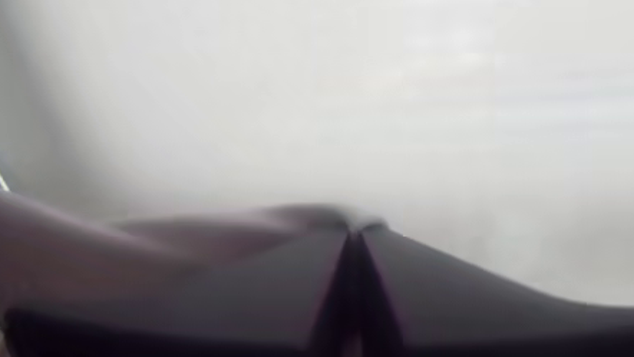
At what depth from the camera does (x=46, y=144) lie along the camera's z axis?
80.6 cm

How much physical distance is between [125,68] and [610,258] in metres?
0.664

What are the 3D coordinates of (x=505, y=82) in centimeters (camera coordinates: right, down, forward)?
(18.0, -8.9, 44.0)

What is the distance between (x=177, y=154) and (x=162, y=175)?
0.064 meters

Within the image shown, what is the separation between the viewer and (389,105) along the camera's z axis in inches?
19.98

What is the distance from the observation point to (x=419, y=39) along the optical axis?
450 mm

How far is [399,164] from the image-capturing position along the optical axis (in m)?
0.547

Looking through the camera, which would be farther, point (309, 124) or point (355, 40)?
point (309, 124)

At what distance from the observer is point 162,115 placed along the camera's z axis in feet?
2.115

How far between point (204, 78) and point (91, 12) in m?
0.195

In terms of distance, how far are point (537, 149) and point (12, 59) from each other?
2.648ft

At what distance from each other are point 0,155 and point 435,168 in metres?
0.907

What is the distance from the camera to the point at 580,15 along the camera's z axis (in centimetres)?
37.2

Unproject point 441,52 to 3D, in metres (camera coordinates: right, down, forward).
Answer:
(0.118, -0.119, 0.449)

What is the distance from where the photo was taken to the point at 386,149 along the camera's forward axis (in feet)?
1.779

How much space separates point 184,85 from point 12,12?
1.175 feet

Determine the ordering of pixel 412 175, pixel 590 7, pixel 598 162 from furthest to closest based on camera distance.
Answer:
pixel 412 175, pixel 598 162, pixel 590 7

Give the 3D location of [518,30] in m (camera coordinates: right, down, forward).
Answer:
(0.182, -0.131, 0.405)

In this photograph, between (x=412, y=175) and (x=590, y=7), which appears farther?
(x=412, y=175)

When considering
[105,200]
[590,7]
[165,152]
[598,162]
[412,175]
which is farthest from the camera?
[105,200]

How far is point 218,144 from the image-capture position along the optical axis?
25.01 inches

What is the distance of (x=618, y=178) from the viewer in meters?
0.447

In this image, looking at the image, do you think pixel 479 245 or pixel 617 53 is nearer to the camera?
pixel 617 53
